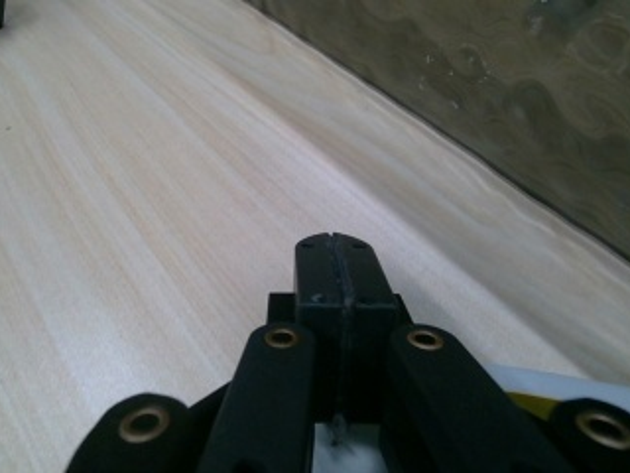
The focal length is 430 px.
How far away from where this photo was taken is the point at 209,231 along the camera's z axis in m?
0.144

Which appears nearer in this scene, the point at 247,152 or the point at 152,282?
the point at 152,282

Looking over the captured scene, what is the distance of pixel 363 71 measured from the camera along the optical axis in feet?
0.533

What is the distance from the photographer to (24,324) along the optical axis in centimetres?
13.4

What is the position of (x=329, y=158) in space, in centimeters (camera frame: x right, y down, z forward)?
(0.5, -2.8, 15.3)

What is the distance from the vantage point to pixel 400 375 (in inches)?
2.56

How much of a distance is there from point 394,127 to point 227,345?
9.5 centimetres

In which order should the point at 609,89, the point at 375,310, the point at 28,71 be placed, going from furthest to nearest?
the point at 28,71 → the point at 609,89 → the point at 375,310

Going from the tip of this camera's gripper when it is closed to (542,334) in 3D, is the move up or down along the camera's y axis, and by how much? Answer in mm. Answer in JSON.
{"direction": "down", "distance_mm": 20}

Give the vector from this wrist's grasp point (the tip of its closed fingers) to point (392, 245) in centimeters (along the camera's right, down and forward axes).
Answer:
(2.3, -0.4, 2.2)

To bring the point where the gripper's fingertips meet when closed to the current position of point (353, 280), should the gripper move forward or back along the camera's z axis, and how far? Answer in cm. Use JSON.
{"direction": "back", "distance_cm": 3.1}

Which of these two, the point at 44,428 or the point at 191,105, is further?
the point at 191,105

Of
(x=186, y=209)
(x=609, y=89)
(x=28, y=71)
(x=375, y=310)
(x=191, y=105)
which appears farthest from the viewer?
(x=28, y=71)

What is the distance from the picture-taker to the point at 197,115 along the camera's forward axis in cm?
17.0

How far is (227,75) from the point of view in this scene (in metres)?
0.179

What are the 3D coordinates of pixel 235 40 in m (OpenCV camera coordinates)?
(-0.036, -0.088, 0.189)

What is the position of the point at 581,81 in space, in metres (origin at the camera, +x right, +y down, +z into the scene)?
(0.059, -0.035, 0.099)

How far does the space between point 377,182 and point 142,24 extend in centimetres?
14.6

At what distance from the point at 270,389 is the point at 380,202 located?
9.4cm

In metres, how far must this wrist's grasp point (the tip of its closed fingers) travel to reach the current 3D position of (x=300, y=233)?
0.029

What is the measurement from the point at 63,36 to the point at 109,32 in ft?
0.084

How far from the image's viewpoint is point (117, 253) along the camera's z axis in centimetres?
14.3

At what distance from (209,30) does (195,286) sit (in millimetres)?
126

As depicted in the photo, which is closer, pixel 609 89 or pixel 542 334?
pixel 609 89

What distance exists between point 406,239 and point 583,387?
0.192ft

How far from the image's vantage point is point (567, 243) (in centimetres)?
13.0

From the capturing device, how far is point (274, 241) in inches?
5.50
